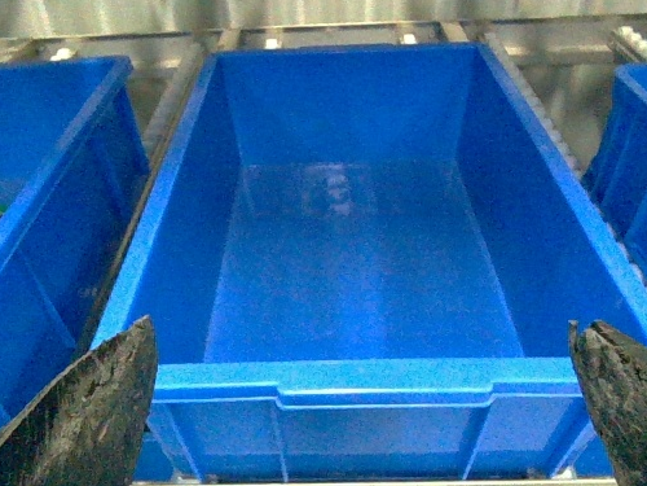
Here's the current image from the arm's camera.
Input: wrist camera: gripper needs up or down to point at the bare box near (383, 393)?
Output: It's down.
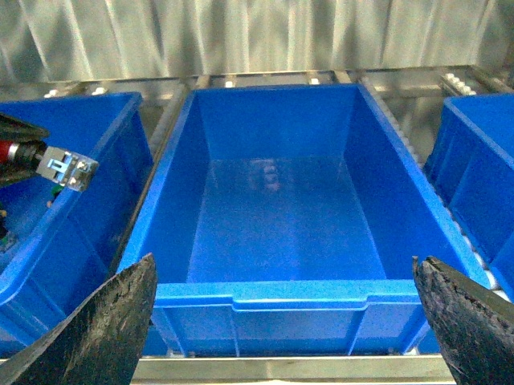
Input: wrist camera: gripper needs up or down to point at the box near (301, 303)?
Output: It's down.
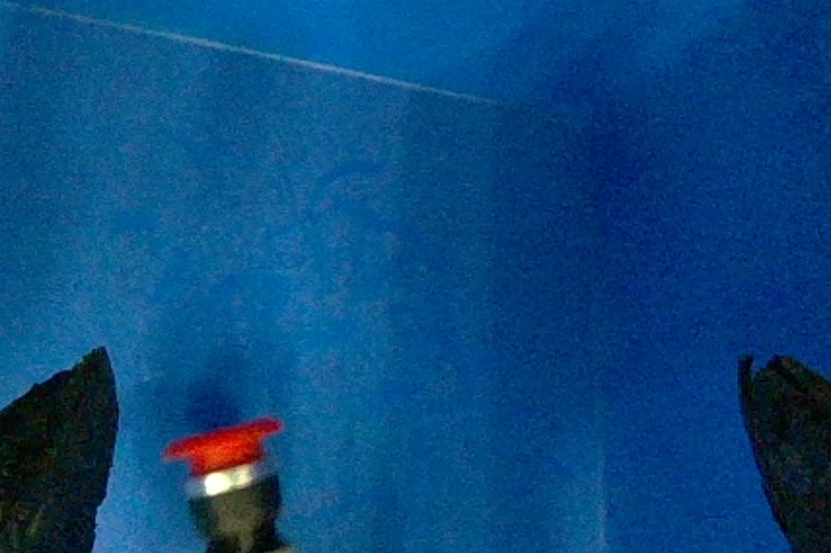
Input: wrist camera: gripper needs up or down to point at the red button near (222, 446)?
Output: It's down.
